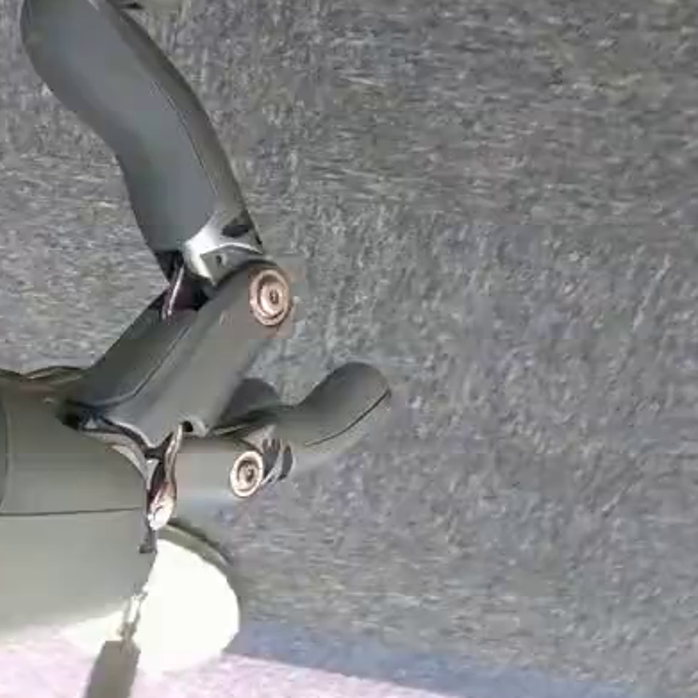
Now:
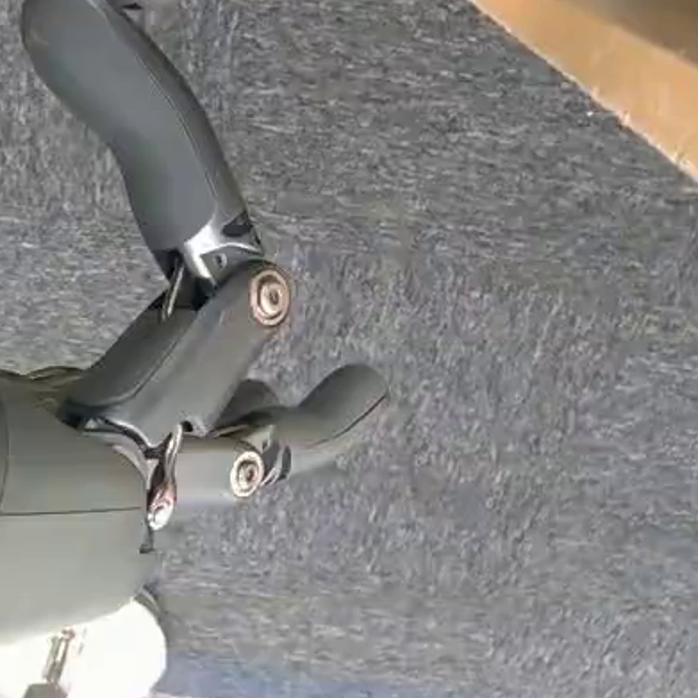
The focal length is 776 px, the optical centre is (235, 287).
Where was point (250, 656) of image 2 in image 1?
[322, 621]
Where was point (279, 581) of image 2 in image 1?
[354, 548]
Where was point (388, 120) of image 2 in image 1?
[486, 71]
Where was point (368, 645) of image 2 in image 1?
[442, 615]
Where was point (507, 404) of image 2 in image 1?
[602, 374]
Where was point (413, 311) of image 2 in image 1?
[504, 275]
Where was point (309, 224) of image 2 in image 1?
[398, 182]
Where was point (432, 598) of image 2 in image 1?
[512, 571]
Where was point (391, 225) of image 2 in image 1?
[485, 184]
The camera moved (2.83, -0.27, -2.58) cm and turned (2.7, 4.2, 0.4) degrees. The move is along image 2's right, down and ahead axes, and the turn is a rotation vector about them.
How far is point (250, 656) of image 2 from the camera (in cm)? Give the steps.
Same point in image 1: (322, 621)
Lens distortion: small
Corrected for the turn = (322, 621) rotated by (-2.7, -4.2, -0.4) degrees = (269, 663)
Disparity in x = 269 - 250 = 19 px
Pixels from centre = 269 - 235 = 34 px
Depth = (focal length · move right - pixels from centre · move ahead) / disparity = (776 · 2.83 - 34 · (-2.58)) / 19 = (2196.08 - (-87.72)) / 19 = 2283.8 / 19 = 120.2 cm
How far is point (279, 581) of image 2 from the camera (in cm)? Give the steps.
Same point in image 1: (354, 548)
Lens distortion: small
Corrected for the turn = (354, 548) rotated by (-2.7, -4.2, -0.4) degrees = (300, 586)
Disparity in x = 300 - 279 = 21 px
Pixels from centre = 300 - 235 = 65 px
Depth = (focal length · move right - pixels from centre · move ahead) / disparity = (776 · 2.83 - 65 · (-2.58)) / 21 = (2196.08 - (-167.7)) / 21 = 2363.78 / 21 = 112.6 cm
